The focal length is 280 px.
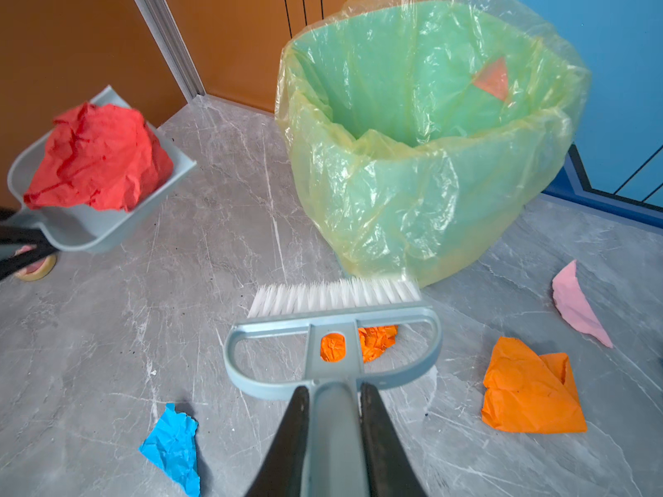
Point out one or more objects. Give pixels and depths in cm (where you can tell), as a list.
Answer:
- grey-blue brush (335, 310): 13.5 cm
- tape roll (35, 268)

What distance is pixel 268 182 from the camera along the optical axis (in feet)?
1.793

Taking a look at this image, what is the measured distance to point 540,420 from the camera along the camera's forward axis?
30.7 cm

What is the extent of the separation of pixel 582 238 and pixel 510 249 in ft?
0.376

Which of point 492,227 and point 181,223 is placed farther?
point 181,223

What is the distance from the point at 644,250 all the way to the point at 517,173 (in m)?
0.427

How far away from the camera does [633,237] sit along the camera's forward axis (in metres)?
0.421

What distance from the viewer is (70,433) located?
0.359 metres

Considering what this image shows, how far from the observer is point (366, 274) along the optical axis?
0.567ft

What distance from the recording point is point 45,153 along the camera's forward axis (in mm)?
247

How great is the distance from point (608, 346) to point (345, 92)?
0.437m

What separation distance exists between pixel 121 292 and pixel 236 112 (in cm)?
44.9

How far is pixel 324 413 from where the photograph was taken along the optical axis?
0.258 feet

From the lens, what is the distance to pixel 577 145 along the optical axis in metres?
0.421

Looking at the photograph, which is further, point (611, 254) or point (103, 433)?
point (611, 254)

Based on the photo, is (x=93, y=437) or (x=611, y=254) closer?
(x=93, y=437)

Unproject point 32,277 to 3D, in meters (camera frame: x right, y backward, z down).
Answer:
(-0.497, -0.473, 0.044)

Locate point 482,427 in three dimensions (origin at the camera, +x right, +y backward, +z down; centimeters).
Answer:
(17.3, -32.2, 19.0)
